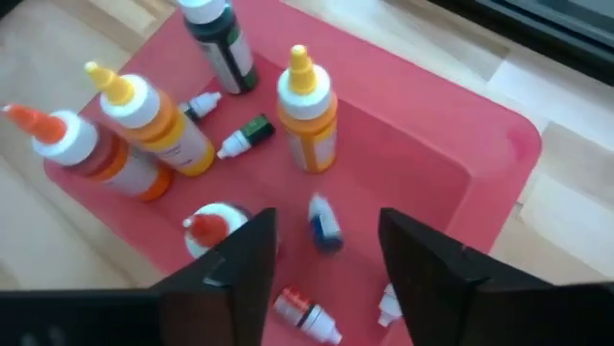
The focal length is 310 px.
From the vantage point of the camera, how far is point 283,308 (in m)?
0.209

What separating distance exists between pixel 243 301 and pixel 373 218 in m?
0.178

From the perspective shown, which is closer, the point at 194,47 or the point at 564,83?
the point at 564,83

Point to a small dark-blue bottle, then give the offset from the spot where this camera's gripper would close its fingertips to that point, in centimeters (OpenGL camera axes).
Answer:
(324,226), offset (0.3, -1.9, -10.9)

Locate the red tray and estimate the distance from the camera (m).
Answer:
(499, 144), 0.207 m

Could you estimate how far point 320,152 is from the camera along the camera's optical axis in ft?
0.687

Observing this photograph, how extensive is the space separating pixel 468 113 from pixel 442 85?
0.031 m

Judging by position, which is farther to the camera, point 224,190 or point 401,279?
point 224,190

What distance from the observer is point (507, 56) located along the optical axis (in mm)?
263

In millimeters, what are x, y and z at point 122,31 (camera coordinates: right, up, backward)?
(-186, 142, -314)

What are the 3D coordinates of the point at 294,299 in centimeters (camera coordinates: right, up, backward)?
(-0.8, -8.6, -21.2)

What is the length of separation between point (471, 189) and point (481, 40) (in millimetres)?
137

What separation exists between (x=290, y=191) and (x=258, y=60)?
0.421 feet

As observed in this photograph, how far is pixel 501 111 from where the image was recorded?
7.11 inches

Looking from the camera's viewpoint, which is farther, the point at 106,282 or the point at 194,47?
the point at 194,47

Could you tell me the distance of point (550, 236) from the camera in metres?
0.216

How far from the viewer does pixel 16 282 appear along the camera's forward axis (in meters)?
0.242

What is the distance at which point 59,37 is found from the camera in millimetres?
319

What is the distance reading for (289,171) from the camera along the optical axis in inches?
9.80
